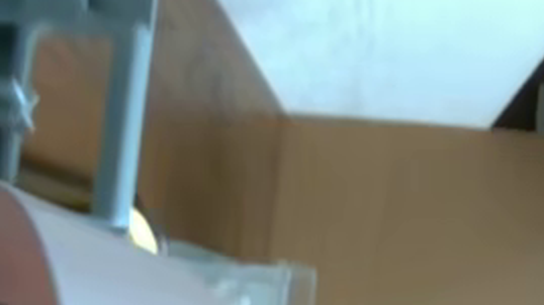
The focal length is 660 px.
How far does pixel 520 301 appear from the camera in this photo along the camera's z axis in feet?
3.462

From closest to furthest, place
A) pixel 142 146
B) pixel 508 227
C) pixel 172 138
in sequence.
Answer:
pixel 142 146 → pixel 172 138 → pixel 508 227

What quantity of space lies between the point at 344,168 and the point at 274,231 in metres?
0.164

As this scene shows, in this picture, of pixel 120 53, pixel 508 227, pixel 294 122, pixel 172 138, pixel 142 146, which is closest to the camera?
pixel 120 53

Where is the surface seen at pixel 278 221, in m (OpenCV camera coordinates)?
(0.013, 0.121, 1.143)

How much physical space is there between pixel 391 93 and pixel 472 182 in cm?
25.2

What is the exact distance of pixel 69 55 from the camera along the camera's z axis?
0.397 m

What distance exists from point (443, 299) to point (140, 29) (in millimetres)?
956

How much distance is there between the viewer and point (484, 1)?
0.619m

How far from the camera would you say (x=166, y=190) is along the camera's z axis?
570 millimetres

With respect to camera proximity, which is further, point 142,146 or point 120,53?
point 142,146

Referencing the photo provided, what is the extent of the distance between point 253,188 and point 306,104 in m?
0.222

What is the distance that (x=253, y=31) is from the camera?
777mm

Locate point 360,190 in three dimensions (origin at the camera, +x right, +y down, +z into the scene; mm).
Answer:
(156, 68, 1132)

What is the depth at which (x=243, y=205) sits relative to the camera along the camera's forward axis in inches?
34.62

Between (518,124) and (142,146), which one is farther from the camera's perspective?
(518,124)

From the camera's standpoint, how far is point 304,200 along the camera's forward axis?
3.748 feet

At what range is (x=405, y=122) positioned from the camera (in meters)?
1.145

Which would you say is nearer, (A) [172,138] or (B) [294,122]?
(A) [172,138]

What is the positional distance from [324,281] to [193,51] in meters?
0.601

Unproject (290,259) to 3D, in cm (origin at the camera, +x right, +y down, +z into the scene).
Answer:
(3.3, 18.6, 112.6)

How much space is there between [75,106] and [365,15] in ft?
1.206

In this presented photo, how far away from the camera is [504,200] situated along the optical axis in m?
1.091
